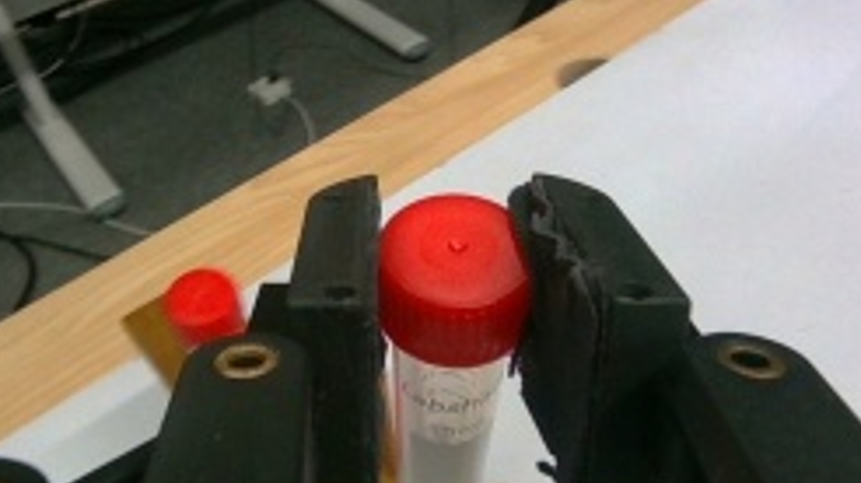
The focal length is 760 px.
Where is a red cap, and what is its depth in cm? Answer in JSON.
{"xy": [456, 281], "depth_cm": 8.5}
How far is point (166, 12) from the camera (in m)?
2.01
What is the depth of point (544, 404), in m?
0.09
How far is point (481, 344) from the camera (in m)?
0.09
